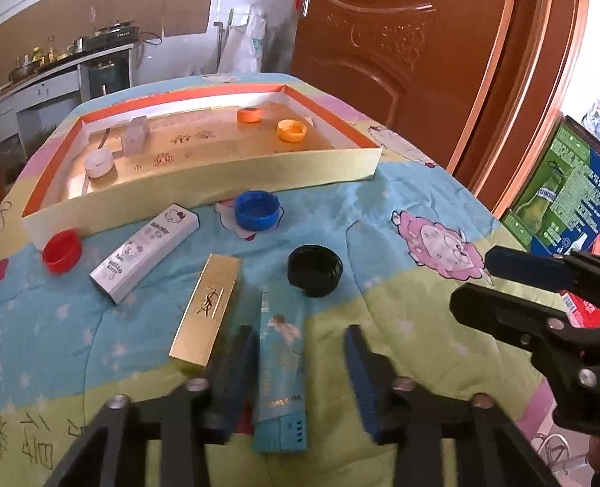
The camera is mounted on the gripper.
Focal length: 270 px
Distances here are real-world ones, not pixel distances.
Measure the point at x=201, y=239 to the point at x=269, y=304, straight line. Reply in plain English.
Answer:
Roughly 6.6 cm.
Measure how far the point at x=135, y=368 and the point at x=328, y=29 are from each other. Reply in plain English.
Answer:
Somewhere around 104.2 cm.
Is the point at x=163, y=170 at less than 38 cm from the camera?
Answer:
yes
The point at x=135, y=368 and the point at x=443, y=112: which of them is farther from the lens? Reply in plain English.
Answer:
The point at x=443, y=112 sits farther back.
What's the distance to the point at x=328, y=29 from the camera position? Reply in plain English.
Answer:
Maybe 73.1 cm.
